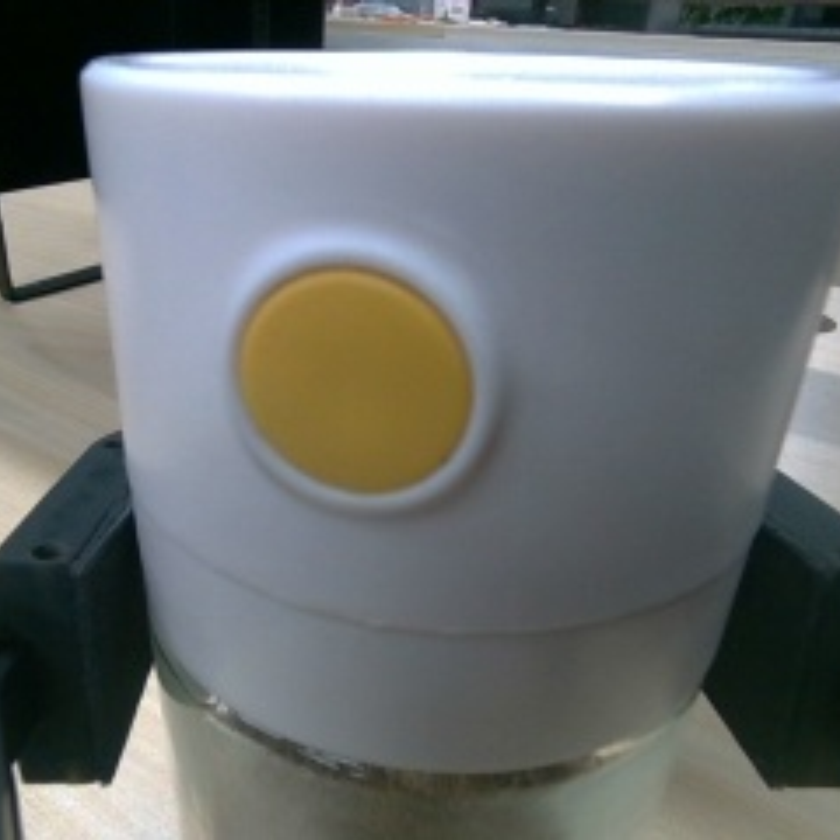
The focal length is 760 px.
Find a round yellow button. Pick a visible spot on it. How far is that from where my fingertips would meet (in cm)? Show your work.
Where the fingertips would meet: at (398, 464), depth ≈ 11.2 cm
Round yellow button: at (351, 358), depth ≈ 5.2 cm
Ahead = object depth - fingertip depth = 5.2 - 11.2 = -6.0 cm
Right of the fingertips ≈ -0.8 cm
Down from the fingertips ≈ -1.1 cm
Distance = √(ahead² + right² + down²) = √((-6.0)² + (-0.8)² + (-1.1)²) = 6.2 cm
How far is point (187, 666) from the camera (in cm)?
7.4
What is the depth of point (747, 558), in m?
0.080
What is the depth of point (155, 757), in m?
0.200
